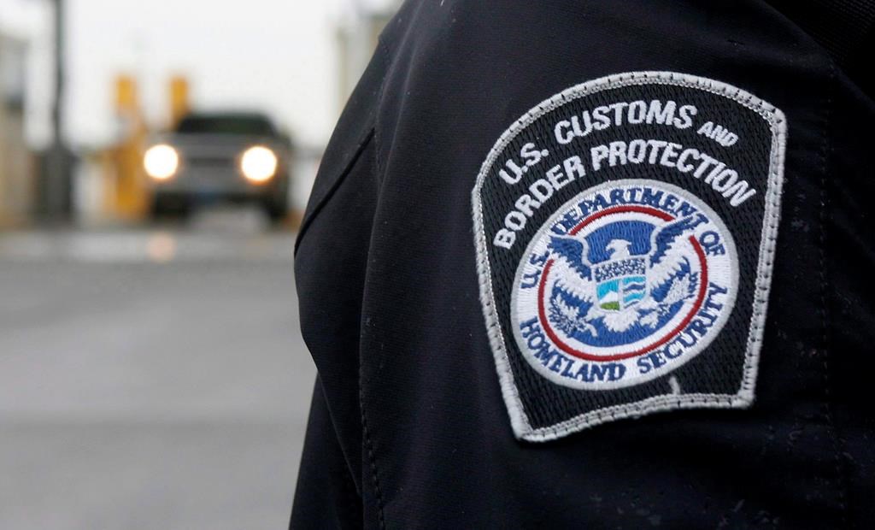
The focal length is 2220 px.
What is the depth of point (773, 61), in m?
0.680
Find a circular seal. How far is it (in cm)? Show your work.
Position in the image: (623, 285)
Endpoints: (519, 350), (723, 223)
Span in the image = √((723 - 519)² + (350 - 223)²) = 240 px
True span ≈ 7.1 cm
Distance from the camera = focal length × true span / span in the image = 2220 × 7.1 / 240 = 65.7 cm
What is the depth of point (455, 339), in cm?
68.7
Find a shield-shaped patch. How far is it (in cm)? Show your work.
Position in the image: (627, 250)
Endpoints: (556, 437), (690, 77)
Span in the image = √((690 - 556)² + (437 - 77)²) = 384 px
True span ≈ 11.5 cm
Distance from the camera = focal length × true span / span in the image = 2220 × 11.5 / 384 = 66.5 cm
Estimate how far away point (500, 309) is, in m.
0.670
